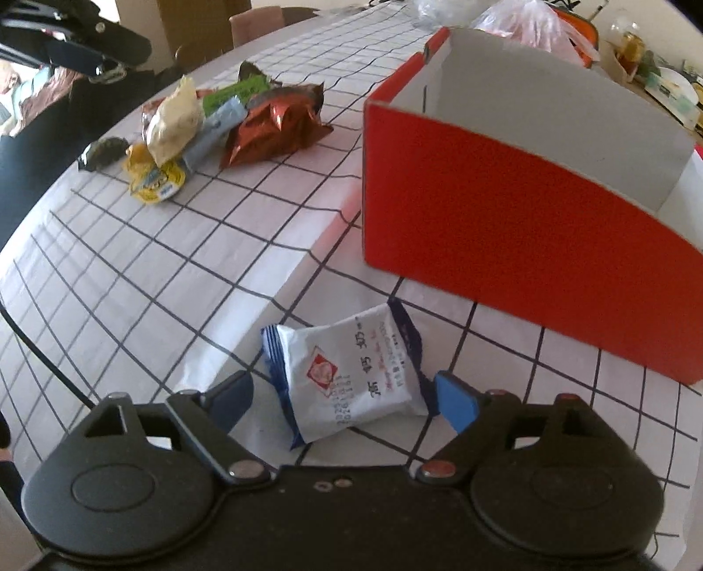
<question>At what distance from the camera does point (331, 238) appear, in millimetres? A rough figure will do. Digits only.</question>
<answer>209</answer>
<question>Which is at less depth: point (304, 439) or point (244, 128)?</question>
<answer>point (304, 439)</answer>
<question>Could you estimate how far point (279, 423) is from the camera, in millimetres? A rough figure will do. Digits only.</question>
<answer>153</answer>
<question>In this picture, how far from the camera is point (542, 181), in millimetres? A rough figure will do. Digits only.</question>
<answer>98</answer>
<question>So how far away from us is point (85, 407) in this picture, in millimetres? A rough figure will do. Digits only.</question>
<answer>156</answer>
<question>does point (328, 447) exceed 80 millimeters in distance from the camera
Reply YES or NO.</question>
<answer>YES</answer>
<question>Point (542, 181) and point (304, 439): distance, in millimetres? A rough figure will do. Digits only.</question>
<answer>139</answer>
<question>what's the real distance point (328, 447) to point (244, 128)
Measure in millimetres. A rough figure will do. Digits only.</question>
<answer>247</answer>
